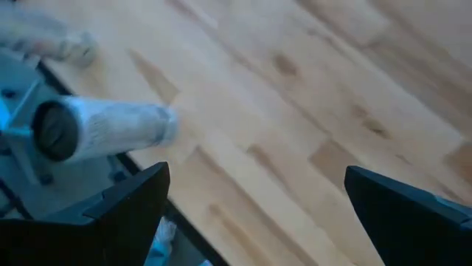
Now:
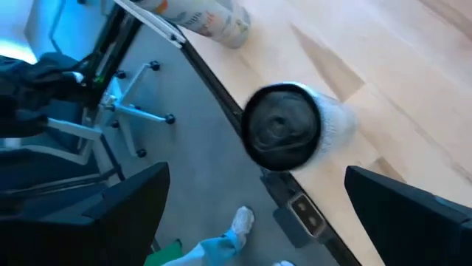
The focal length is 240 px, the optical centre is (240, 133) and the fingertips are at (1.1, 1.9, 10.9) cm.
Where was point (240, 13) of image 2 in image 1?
[78, 39]
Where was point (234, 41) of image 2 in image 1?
[79, 62]
